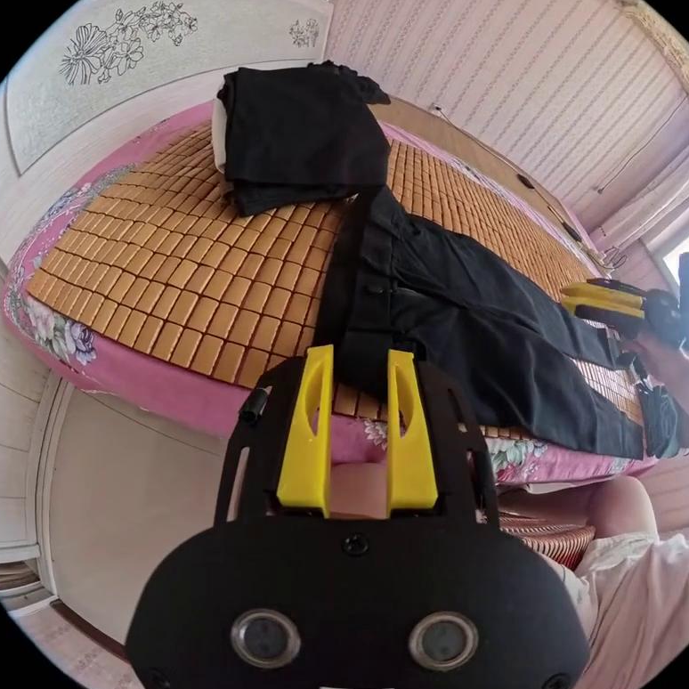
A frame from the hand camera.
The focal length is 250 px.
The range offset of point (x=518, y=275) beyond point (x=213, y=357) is 22.6 centimetres.
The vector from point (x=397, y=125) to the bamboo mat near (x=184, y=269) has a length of 107.4 centimetres.
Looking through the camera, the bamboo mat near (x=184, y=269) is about 26.8 centimetres away.
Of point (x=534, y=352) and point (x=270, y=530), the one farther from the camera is point (x=534, y=352).
